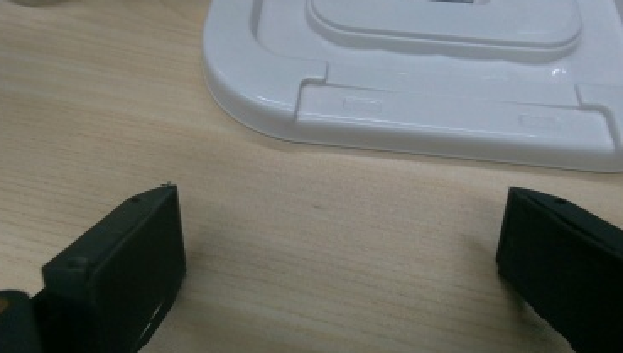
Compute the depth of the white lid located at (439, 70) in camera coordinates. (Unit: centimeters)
12.7 centimeters, roughly.
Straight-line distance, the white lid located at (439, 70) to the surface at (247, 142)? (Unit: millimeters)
About 70 millimeters apart.
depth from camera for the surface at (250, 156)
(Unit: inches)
4.6 inches or so.
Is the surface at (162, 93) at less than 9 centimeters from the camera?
Nope.
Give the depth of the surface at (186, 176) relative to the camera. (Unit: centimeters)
It's roughly 11.2 centimeters from the lens.
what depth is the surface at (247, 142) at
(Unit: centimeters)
It's about 11.9 centimeters away.
